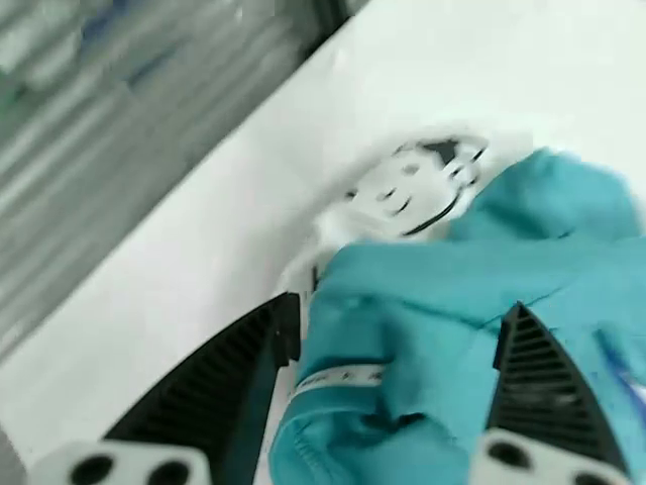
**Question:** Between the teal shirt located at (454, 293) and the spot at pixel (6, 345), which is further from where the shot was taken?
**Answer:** The spot at pixel (6, 345)

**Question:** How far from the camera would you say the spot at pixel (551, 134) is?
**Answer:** About 13.4 inches

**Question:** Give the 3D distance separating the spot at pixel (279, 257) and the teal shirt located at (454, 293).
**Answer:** About 7.2 inches

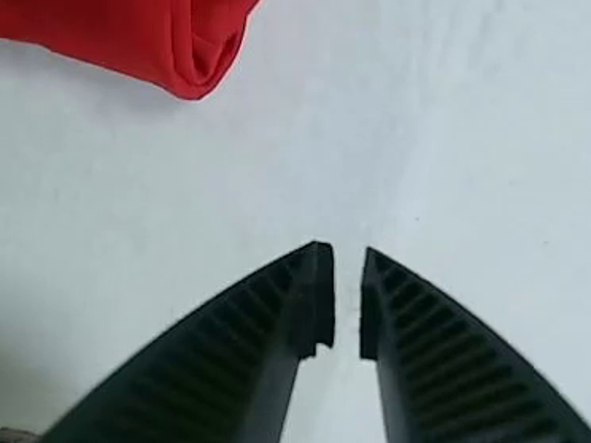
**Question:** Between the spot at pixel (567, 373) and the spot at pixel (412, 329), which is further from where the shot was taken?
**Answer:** The spot at pixel (567, 373)

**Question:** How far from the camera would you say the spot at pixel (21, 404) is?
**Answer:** About 10.3 inches

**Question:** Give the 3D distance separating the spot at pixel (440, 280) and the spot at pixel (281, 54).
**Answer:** About 3.9 inches

